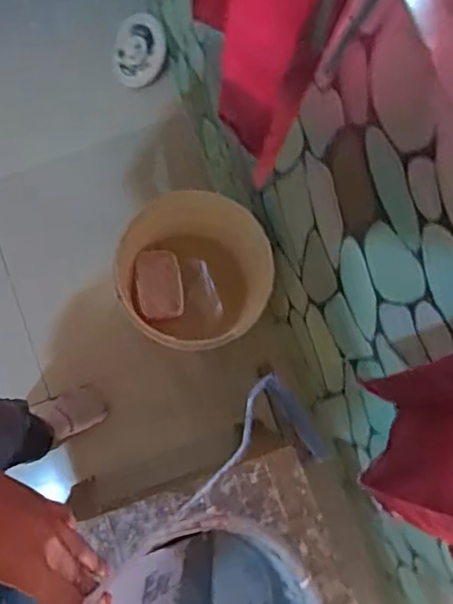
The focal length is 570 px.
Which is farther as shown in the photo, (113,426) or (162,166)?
(162,166)

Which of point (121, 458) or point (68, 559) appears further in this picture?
point (121, 458)

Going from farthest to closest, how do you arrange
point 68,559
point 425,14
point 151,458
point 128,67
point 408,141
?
1. point 128,67
2. point 151,458
3. point 408,141
4. point 425,14
5. point 68,559

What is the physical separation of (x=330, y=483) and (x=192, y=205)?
777 mm

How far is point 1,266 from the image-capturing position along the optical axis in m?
1.466

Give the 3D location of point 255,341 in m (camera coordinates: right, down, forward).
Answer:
(0.061, 0.097, 1.420)

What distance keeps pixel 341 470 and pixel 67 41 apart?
4.569 feet

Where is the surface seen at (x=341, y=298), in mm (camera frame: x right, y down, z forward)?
(184, -6, 985)

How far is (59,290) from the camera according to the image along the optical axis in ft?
4.809

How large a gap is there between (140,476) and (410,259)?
930 millimetres

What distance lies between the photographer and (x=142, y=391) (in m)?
1.430

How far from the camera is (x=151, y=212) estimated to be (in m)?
1.208

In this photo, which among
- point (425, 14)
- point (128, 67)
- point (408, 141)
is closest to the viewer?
point (425, 14)

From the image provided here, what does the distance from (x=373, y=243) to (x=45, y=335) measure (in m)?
0.961

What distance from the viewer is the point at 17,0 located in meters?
1.598

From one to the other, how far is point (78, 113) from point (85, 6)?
306mm

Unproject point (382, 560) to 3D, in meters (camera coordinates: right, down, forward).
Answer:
(0.354, 0.608, 1.390)

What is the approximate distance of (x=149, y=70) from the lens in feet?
5.071

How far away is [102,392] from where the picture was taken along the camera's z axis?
1.422 meters

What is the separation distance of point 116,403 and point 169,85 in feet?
2.885

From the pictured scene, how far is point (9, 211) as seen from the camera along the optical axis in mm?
1511

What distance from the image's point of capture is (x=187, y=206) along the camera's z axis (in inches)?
46.99

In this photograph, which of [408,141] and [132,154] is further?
[132,154]
